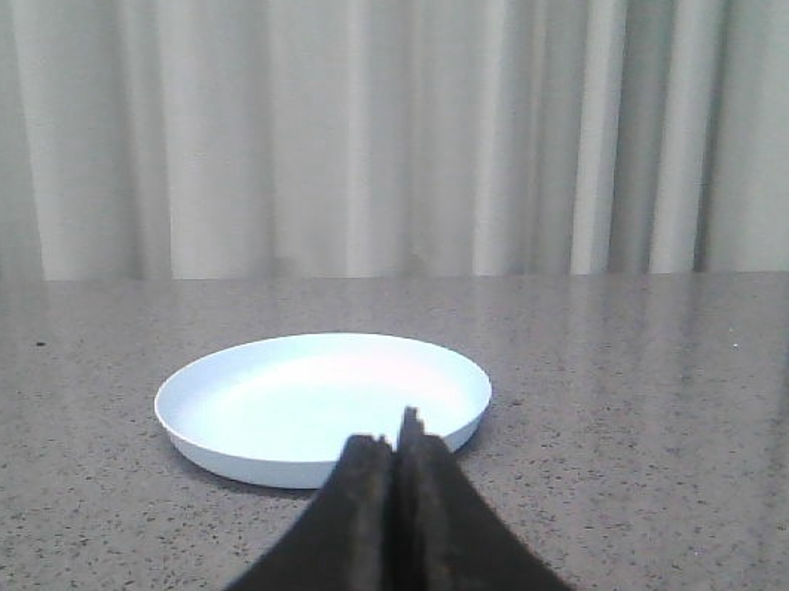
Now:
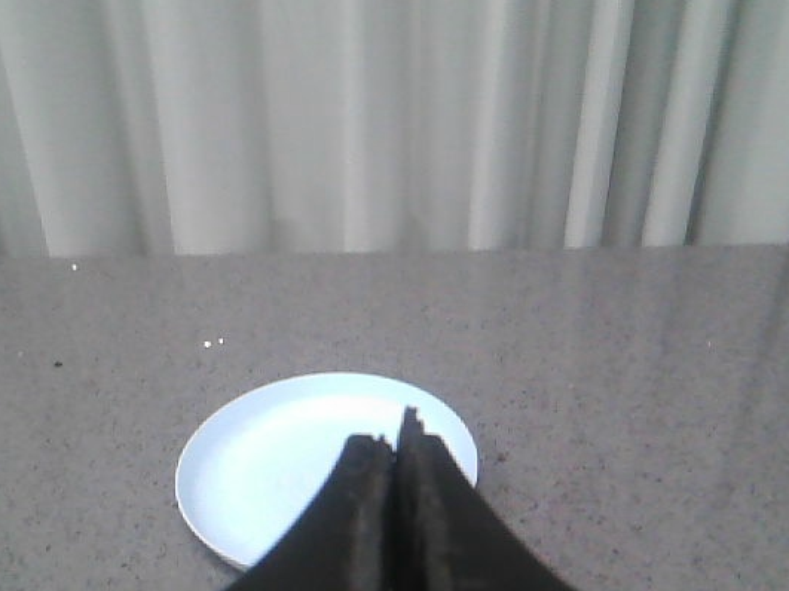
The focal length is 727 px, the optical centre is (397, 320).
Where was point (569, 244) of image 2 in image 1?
[575, 271]
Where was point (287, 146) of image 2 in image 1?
[291, 168]
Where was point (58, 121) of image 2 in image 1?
[67, 139]
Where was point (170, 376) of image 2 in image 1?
[158, 352]
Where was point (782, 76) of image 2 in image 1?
[773, 99]
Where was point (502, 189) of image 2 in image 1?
[506, 211]
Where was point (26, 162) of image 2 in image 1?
[30, 182]
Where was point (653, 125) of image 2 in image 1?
[651, 149]
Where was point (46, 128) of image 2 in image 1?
[54, 146]
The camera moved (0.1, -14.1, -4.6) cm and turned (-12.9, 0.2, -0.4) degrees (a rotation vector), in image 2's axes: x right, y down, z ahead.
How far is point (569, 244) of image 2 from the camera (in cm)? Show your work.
In image 1: (575, 271)
Lens distortion: small
Without the rotation = (575, 271) rotated by (12.9, -0.2, 0.4) degrees = (581, 103)
Parallax in y = 103 - 244 = -141 px
Pixels from centre = 103 - 320 = -217 px
Depth = (focal length · move down - pixels from centre · move ahead) / parallax = (727 · (-14.1) - (-217) · (-4.6)) / (-141) = (-10250.7 - 998.2) / (-141) = -11248.9 / (-141) = 79.8 cm
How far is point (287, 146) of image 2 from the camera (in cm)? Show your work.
In image 1: (291, 168)
Lens distortion: small
Without the rotation = (291, 168) rotated by (12.9, -0.2, 0.4) degrees = (282, -15)
Parallax in y = -15 - 146 = -161 px
Pixels from centre = -15 - 320 = -335 px
Depth = (focal length · move down - pixels from centre · move ahead) / parallax = (727 · (-14.1) - (-335) · (-4.6)) / (-161) = (-10250.7 - 1541) / (-161) = -11791.7 / (-161) = 73.2 cm
